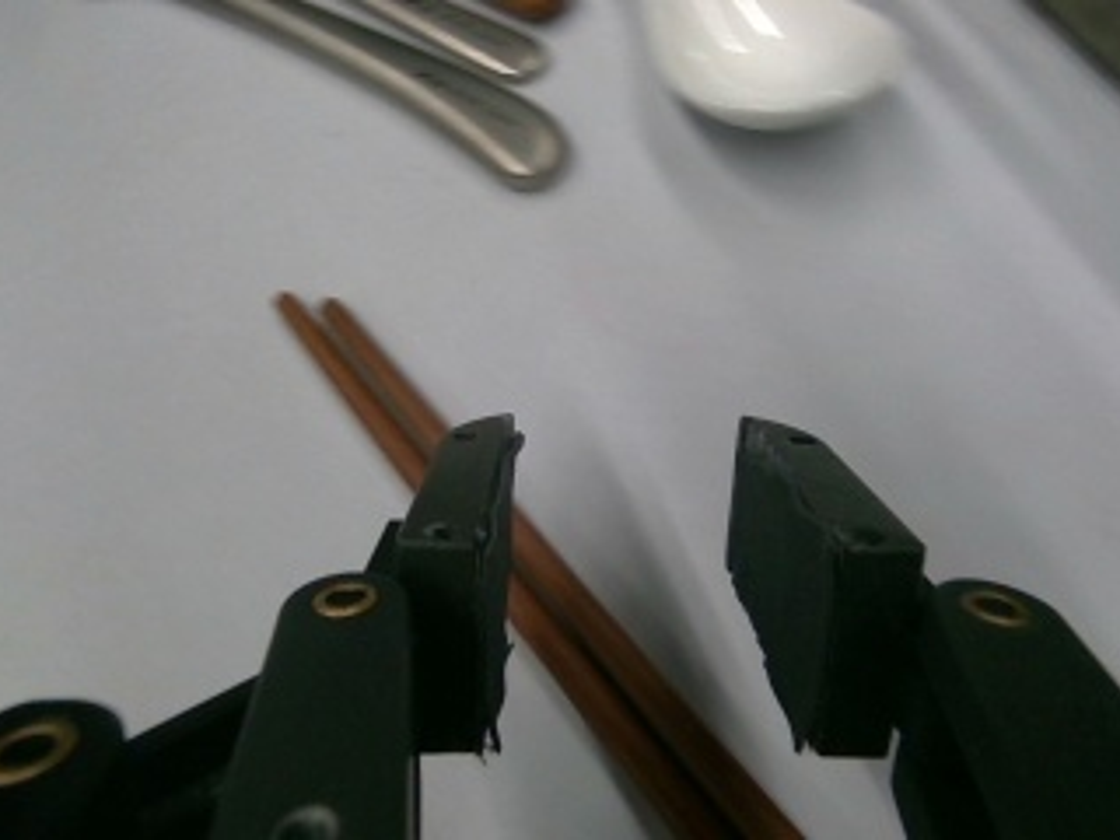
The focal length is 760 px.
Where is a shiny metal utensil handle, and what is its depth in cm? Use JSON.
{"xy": [509, 134], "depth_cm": 15.9}
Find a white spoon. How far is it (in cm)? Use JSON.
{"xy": [775, 61], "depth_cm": 14.8}
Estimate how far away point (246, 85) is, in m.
0.177
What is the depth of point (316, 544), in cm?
13.1
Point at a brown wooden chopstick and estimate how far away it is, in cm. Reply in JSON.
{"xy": [656, 771], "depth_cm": 11.2}
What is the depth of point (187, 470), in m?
0.138
